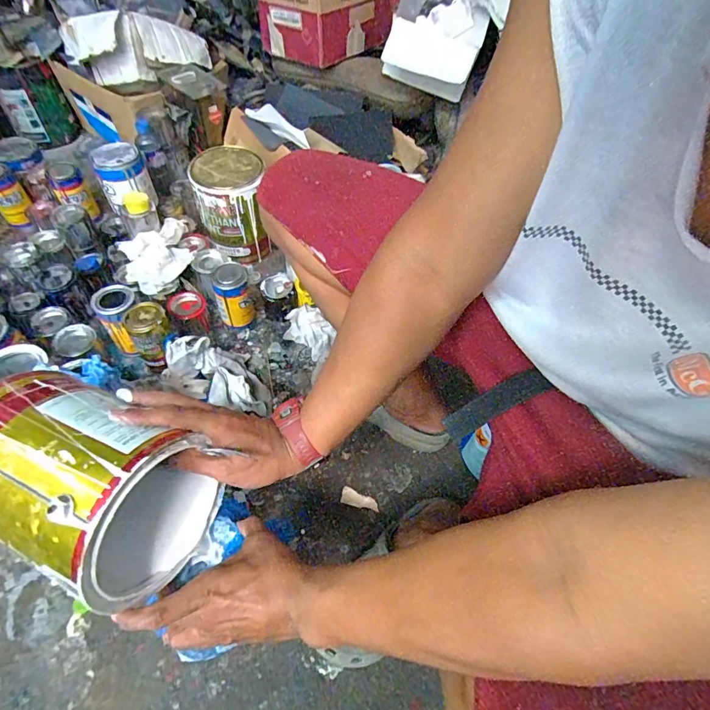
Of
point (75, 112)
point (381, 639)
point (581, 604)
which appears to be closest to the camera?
point (581, 604)

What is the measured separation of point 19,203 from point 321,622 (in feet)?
3.847

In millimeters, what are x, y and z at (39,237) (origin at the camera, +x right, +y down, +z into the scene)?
(-684, -256, 913)

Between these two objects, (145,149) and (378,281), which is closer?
(378,281)

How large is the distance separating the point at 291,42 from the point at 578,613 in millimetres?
1378

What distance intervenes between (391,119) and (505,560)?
117.7cm

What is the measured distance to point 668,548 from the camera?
19.0 centimetres

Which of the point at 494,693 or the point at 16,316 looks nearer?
the point at 494,693

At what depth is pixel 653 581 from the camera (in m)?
0.191

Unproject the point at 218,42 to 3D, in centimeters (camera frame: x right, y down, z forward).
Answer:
(-38.6, -88.0, 118.6)

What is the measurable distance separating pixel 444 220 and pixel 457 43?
1072 millimetres

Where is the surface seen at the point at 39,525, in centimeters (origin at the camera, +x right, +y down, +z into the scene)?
(-25.0, 13.5, 33.3)

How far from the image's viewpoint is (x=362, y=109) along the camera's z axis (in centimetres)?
117.1

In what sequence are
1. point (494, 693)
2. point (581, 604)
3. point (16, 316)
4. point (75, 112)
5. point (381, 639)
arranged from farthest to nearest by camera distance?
1. point (75, 112)
2. point (16, 316)
3. point (381, 639)
4. point (494, 693)
5. point (581, 604)

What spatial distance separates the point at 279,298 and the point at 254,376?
178 millimetres

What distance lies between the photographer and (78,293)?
85.8cm

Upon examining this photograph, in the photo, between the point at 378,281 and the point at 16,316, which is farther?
the point at 16,316

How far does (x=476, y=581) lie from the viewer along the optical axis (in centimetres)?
25.2

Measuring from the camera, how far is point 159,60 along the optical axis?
3.398 feet

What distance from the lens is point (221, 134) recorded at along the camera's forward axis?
1080 millimetres

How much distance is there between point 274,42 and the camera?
1156 millimetres

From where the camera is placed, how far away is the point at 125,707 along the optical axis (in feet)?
1.822

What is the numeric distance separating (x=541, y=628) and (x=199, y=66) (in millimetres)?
1337
